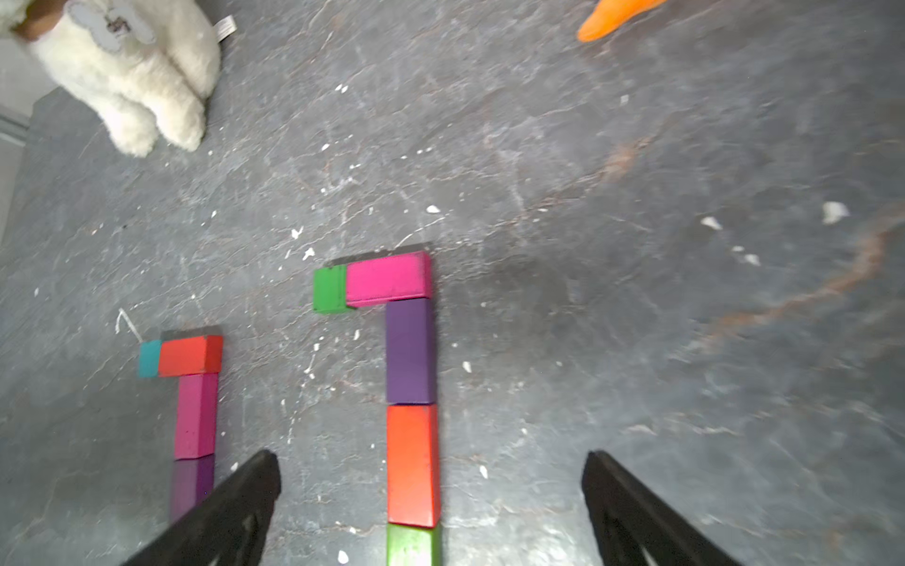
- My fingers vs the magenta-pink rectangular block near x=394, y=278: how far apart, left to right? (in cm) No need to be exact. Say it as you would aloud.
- three centimetres to the left
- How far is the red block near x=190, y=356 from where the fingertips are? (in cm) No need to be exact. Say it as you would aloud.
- twenty-seven centimetres
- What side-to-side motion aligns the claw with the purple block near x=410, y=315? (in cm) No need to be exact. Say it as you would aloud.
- two centimetres to the left
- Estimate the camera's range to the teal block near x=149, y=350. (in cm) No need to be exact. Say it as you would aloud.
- twenty-nine centimetres
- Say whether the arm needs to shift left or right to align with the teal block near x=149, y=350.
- left
